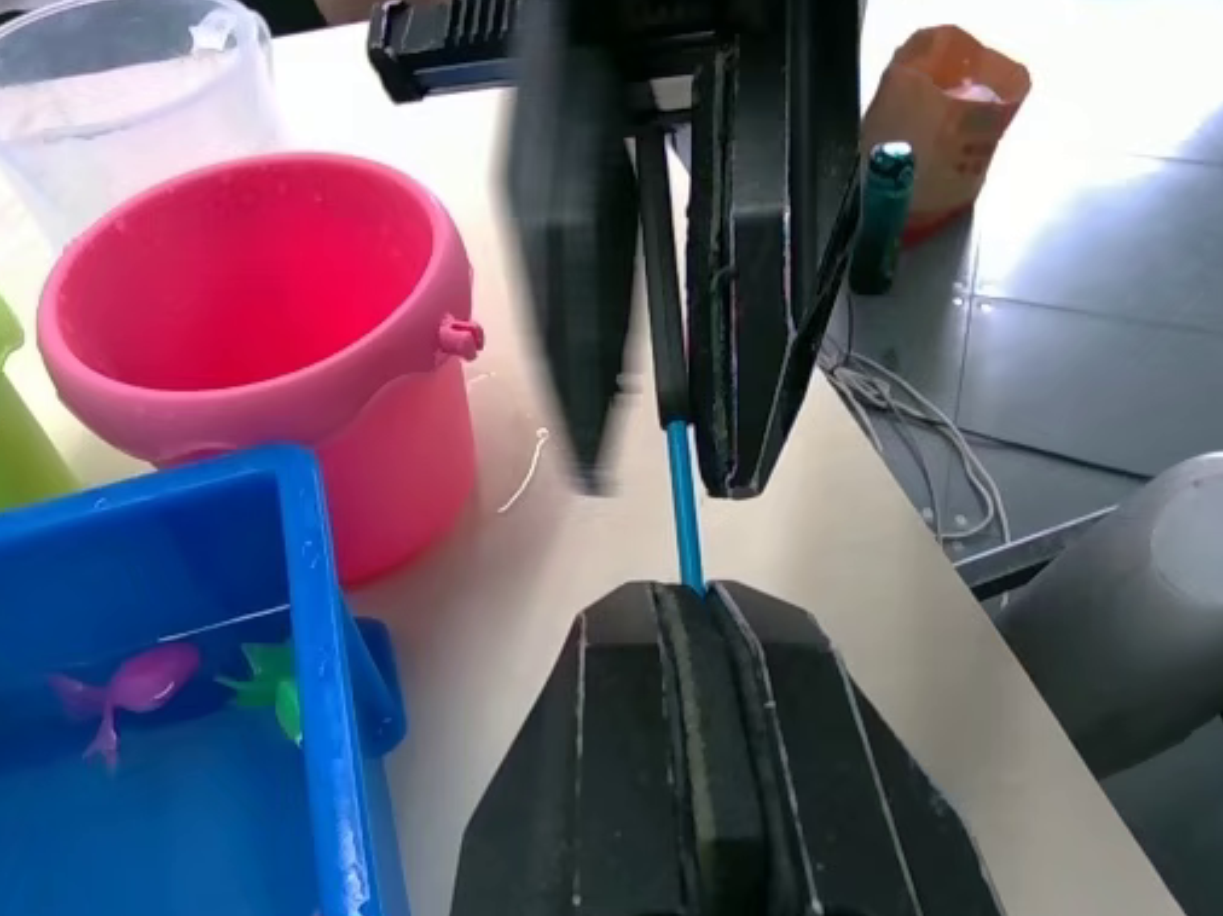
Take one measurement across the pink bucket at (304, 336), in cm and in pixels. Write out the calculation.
True span ≈ 12.1 cm
Endpoints: (104, 218), (472, 436)
Span in the image = √((472 - 104)² + (436 - 218)²) = 428 px
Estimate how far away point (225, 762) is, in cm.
24.6
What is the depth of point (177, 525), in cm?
22.2
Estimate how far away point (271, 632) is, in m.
0.250
